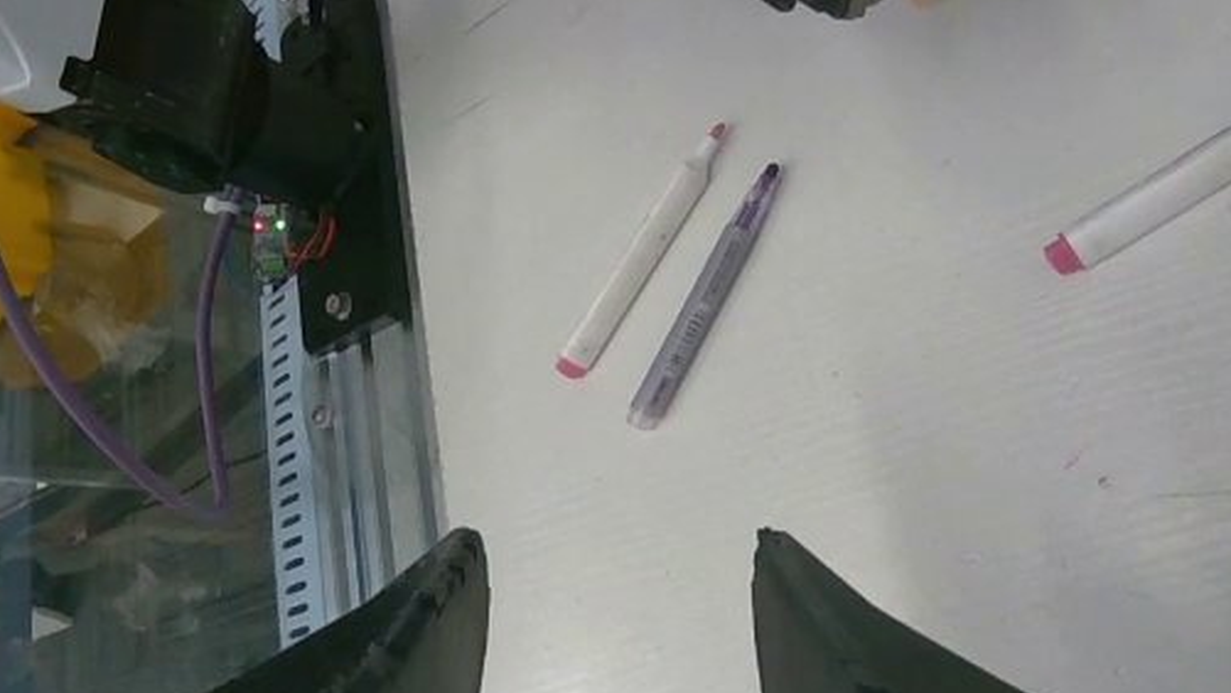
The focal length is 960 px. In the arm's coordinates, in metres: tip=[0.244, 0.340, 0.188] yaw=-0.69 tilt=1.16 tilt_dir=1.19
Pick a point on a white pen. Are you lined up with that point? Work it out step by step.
White pen: pixel (662, 222)
Going straight down, the gripper lands at: (951, 580)
Error right in the picture ≈ -0.096 m
Error up in the picture ≈ 0.133 m
Picture right, in the arm's axes = (cos(yaw), sin(yaw)) = (cos(-0.69), sin(-0.69)) = (0.771, -0.637)
Picture up, in the arm's axes = (-sin(yaw), cos(yaw)) = (0.637, 0.771)
Move = error right × picture right + error up × picture up = -0.096 × (0.771, -0.637) + 0.133 × (0.637, 0.771) = (0.011, 0.164) m
Goal = tip + move = (0.244, 0.340) + (0.011, 0.164) = (0.255, 0.504) m
Length of the move = √(0.011² + 0.164²) = 0.164 m
Lined up (within 0.02 m)? 0.164 ≥ 0.02, so no
